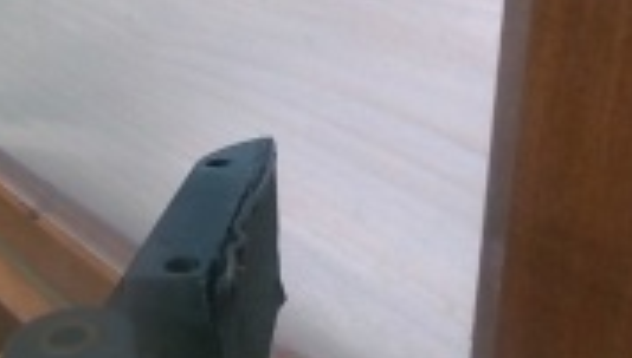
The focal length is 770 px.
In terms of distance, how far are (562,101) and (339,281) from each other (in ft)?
0.139

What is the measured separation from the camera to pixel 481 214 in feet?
0.265

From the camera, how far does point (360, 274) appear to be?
97 millimetres

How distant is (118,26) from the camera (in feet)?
0.440

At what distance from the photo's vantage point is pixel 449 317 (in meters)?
0.089

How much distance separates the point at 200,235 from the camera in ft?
0.268

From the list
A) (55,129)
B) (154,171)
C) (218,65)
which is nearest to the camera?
(218,65)

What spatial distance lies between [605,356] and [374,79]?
0.038m

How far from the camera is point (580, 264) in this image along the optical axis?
0.073 m

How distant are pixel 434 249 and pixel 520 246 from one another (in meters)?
0.013

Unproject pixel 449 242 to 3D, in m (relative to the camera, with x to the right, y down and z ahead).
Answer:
(0.015, 0.007, 0.085)

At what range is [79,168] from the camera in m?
0.175

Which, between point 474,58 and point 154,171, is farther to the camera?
point 154,171

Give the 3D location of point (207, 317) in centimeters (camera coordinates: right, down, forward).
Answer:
(-1.0, 1.3, 7.6)

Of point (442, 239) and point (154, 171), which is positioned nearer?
point (442, 239)

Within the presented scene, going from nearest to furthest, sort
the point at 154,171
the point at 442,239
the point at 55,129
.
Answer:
the point at 442,239
the point at 154,171
the point at 55,129

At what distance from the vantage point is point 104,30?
14.0 centimetres

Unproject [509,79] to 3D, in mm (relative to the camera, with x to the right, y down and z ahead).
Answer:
(19, -10, 74)

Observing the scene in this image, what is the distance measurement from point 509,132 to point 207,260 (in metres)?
0.032

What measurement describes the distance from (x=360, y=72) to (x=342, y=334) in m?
0.038

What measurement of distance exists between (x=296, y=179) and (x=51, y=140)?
101mm

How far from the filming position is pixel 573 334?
7.6cm

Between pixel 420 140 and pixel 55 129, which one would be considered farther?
pixel 55 129
